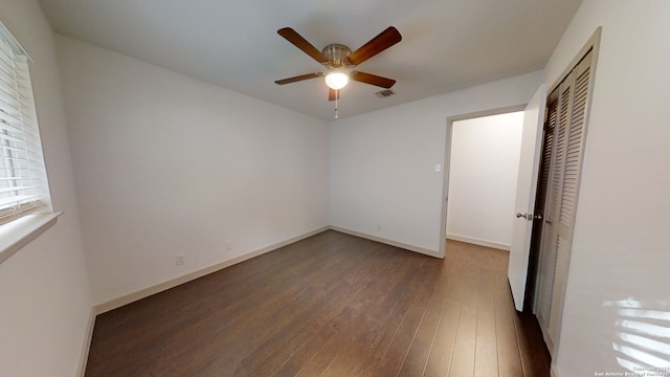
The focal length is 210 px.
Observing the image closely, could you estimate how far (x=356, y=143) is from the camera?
384cm

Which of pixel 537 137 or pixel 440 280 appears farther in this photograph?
pixel 440 280

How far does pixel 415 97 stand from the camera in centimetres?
296

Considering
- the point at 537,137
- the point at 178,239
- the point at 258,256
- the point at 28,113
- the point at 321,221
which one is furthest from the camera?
the point at 321,221

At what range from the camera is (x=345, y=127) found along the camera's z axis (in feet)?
12.9

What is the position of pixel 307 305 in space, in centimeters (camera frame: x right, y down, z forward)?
(-27, 113, 199)

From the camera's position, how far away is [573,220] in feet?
3.88

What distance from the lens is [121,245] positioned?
1933 mm

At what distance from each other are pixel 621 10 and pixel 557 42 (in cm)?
100

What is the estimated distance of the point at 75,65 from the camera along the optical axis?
1659 mm

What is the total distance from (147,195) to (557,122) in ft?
12.2

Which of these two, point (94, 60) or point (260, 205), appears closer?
point (94, 60)

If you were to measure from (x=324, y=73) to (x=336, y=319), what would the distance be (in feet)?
6.93

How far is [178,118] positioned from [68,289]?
1.67 meters

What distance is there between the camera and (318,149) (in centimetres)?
402

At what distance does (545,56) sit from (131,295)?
4.46 metres

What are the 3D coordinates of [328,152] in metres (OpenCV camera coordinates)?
(-0.14, -0.74, 4.23)

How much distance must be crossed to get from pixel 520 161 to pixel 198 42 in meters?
3.25

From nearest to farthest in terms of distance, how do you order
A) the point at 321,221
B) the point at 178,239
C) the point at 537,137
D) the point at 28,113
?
the point at 28,113
the point at 537,137
the point at 178,239
the point at 321,221

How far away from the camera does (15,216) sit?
92cm

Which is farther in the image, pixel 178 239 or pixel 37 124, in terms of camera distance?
pixel 178 239

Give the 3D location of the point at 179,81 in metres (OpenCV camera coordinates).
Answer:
(-1.67, -1.15, 2.21)

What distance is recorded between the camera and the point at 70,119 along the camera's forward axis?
1.66 metres
